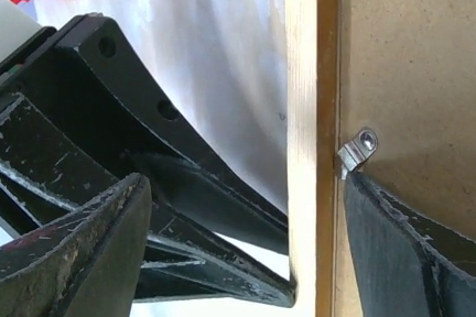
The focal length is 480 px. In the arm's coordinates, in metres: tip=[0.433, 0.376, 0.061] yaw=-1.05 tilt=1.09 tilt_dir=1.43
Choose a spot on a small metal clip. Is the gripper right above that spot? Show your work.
Small metal clip: pixel (358, 150)
Going straight down, the gripper lands at: (294, 168)
Gap right in the image ~ 0.020 m
Gap up in the image ~ 0.011 m
Image right, in the arm's axes = (cos(yaw), sin(yaw)) = (cos(-1.05), sin(-1.05)) = (0.498, -0.867)
Image up, in the arm's axes = (-sin(yaw), cos(yaw)) = (0.867, 0.498)
Move = gap right * image right + gap up * image up = 0.020 * (0.498, -0.867) + 0.011 * (0.867, 0.498) = (0.019, -0.012) m
Target = tip + move = (0.433, 0.376) + (0.019, -0.012) = (0.452, 0.364) m
Distance to move = sqrt(0.019**2 + (-0.012)**2) = 0.022 m
Lined up (within 0.02 m)? 0.022 >= 0.02, so no
